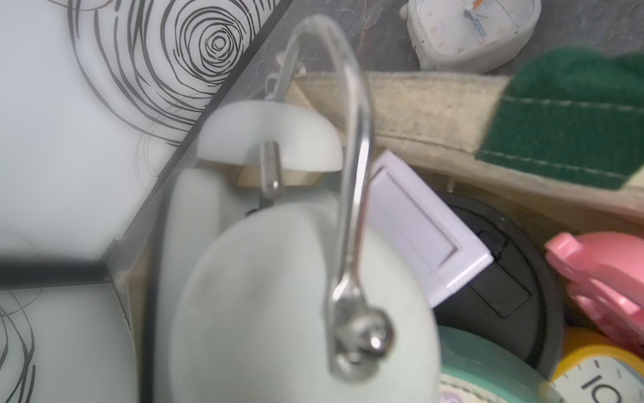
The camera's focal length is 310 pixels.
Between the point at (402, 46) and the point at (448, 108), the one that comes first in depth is the point at (448, 108).
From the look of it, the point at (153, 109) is 17.2 inches from the camera.
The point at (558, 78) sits 3.4 inches from the camera.
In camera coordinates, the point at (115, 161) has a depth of 17.6 inches.
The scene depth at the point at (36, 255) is 18.1 inches.
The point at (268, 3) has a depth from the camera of 17.5 inches.
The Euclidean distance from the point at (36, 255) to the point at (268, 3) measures 20.8 inches.
